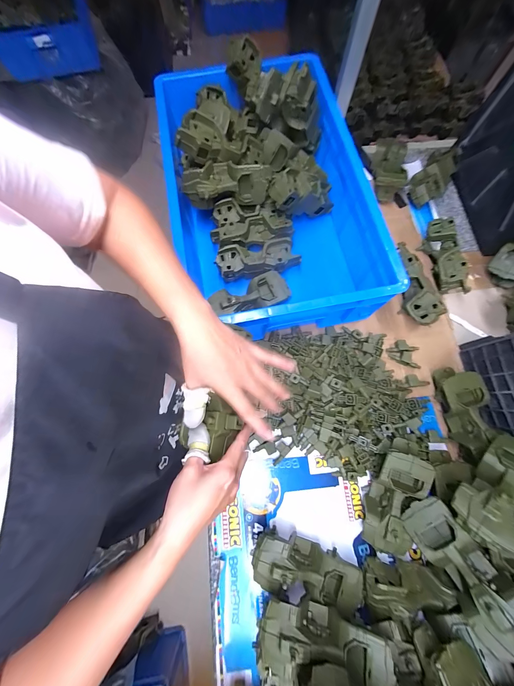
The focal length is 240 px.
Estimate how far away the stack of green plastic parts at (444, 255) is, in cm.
56.0
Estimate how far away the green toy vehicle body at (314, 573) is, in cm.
40.6
